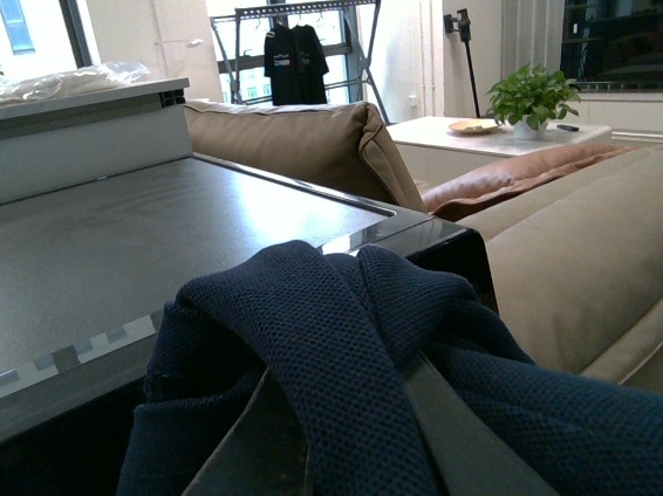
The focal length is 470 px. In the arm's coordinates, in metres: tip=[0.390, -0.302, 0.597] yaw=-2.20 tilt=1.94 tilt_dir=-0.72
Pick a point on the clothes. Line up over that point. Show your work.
Clothes: at (348, 331)
Spot straight below the gripper: (335, 306)
Gap right in the image ≈ 0.000 m
Gap up in the image ≈ -0.030 m
Image right, in the arm's axes = (cos(yaw), sin(yaw)) = (cos(-2.20), sin(-2.20)) = (-0.589, -0.808)
Image up, in the arm's axes = (-sin(yaw), cos(yaw)) = (0.808, -0.589)
Move = gap right × image right + gap up × image up = 0.000 × (-0.589, -0.808) + (-0.030) × (0.808, -0.589) = (-0.024, 0.018) m
Goal = tip + move = (0.390, -0.302) + (-0.024, 0.018) = (0.366, -0.284) m
Length of the move = √((-0.024)² + 0.018²) = 0.030 m
Already lined up (within 0.02 m)? 0.030 ≥ 0.02, so no
